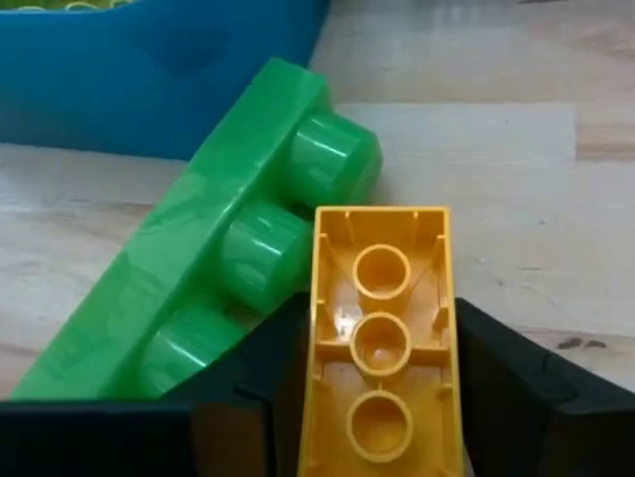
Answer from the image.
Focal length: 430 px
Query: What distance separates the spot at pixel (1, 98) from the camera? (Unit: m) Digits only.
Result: 0.144
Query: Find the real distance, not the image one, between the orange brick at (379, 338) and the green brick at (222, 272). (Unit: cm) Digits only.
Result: 3.8
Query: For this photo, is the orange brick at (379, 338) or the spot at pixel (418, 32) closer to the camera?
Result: orange brick at (379, 338)
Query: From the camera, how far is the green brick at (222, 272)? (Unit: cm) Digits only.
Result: 9.9
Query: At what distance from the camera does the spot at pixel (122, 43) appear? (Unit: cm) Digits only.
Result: 10.7
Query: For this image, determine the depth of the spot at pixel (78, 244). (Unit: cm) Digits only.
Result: 14.2
